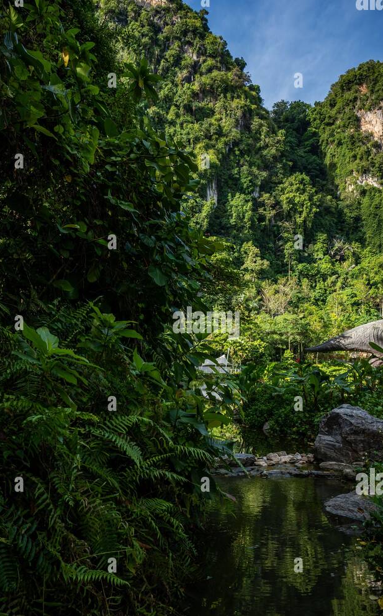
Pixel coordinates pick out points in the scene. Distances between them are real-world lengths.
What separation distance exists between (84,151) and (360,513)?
3.77 m

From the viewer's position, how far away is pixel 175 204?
10.8 ft

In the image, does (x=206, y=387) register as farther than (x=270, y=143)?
No

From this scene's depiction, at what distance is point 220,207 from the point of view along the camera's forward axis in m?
66.9

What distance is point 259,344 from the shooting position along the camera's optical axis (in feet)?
82.6

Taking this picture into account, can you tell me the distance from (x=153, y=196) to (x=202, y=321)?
2904 mm

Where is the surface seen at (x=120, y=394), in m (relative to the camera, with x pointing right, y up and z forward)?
(-0.38, -0.46, 2.31)

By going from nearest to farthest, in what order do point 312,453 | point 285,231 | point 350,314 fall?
point 312,453, point 350,314, point 285,231

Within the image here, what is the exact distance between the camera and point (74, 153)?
2611mm

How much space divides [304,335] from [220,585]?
30.3 m

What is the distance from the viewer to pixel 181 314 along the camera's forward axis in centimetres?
337

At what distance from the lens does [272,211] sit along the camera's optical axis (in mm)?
67316

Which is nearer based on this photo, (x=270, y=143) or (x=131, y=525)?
(x=131, y=525)

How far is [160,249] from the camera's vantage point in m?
2.98

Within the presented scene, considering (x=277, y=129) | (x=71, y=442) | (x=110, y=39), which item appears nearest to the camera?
(x=71, y=442)

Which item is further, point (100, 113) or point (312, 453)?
point (312, 453)

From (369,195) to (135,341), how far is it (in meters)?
79.4

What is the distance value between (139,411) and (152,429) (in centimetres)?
18

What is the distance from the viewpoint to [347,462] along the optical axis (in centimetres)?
628

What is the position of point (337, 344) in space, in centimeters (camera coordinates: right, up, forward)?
(765, -191, 2273)

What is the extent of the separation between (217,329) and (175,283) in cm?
1926

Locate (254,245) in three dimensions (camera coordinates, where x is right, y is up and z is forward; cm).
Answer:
(887, 847, 6243)

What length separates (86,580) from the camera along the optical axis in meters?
1.59
